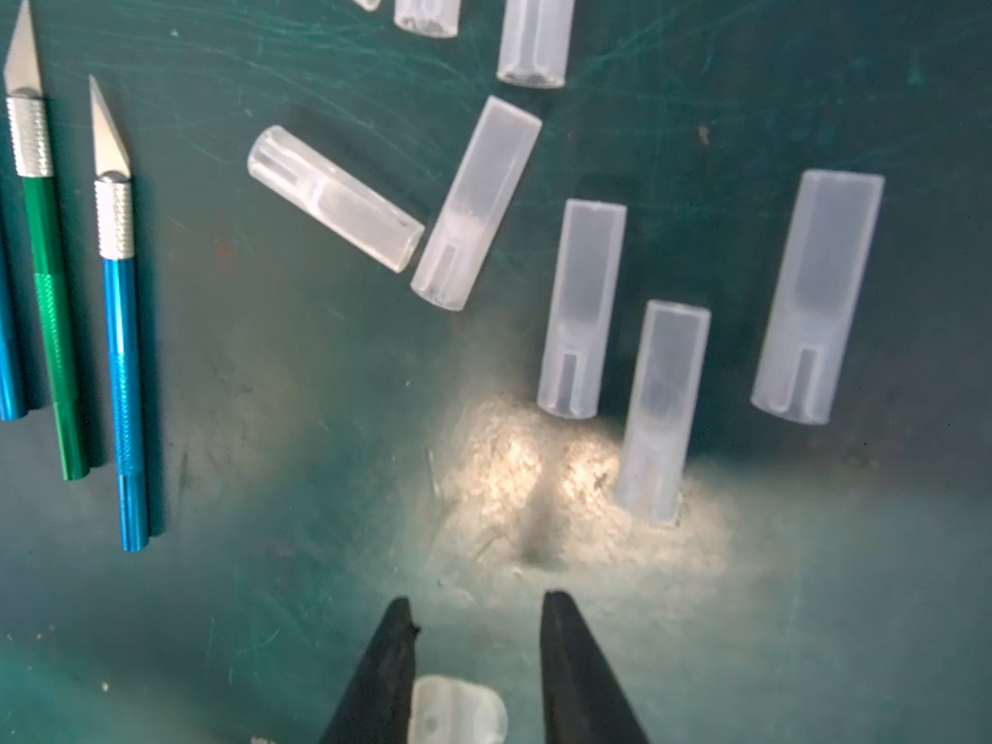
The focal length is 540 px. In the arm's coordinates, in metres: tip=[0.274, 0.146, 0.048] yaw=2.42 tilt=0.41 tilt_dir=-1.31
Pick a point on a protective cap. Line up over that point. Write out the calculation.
Protective cap: at (455, 724)
Where the gripper would land: (528, 510)
Gap right in the image: about -0.019 m
Gap up in the image: about -0.070 m
Image right, in the arm's axes = (cos(yaw), sin(yaw)) = (cos(2.42), sin(2.42)) = (-0.751, 0.661)
Image up, in the arm's axes = (-sin(yaw), cos(yaw)) = (-0.661, -0.751)
Move = gap right * image right + gap up * image up = -0.019 * (-0.751, 0.661) + (-0.070) * (-0.661, -0.751) = (0.061, 0.040) m
New position = tip + move = (0.274, 0.146) + (0.061, 0.040) = (0.335, 0.186) m
Distance to move = sqrt(0.061^2 + 0.040^2) = 0.073 m
Lined up to begin with (within 0.02 m)? 0.073 >= 0.02, so no
